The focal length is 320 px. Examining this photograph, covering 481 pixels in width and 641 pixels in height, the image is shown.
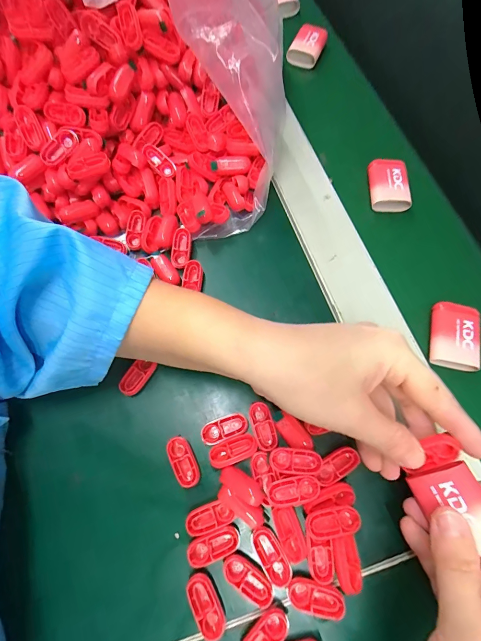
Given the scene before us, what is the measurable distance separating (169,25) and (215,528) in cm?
39.3

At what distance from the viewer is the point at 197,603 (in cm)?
19.8

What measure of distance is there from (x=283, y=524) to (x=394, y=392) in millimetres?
112

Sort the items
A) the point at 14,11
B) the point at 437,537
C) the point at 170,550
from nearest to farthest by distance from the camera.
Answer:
the point at 437,537
the point at 170,550
the point at 14,11

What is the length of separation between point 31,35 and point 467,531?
1.496ft

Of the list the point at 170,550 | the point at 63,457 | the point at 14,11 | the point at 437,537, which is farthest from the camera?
the point at 14,11

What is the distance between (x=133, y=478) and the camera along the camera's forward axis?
0.23 metres

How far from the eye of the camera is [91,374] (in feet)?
0.71

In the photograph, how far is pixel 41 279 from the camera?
0.19m

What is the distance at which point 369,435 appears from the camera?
0.17m

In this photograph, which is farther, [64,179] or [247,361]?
[64,179]

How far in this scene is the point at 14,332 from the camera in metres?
0.21

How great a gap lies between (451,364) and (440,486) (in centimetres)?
10.4

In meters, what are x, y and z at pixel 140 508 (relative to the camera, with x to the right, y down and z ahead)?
(-0.070, 0.130, 0.225)

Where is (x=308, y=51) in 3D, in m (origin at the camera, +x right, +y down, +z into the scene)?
(0.076, -0.301, 0.363)

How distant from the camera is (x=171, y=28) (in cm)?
27.8

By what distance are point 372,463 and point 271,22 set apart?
354 millimetres

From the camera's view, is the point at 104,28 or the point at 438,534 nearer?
the point at 438,534

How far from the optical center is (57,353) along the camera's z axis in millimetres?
198

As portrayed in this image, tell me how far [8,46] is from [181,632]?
46.6cm

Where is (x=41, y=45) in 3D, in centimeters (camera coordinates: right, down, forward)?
(-16.5, -22.8, 27.0)

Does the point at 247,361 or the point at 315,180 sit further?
the point at 315,180

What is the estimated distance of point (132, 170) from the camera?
11.62 inches
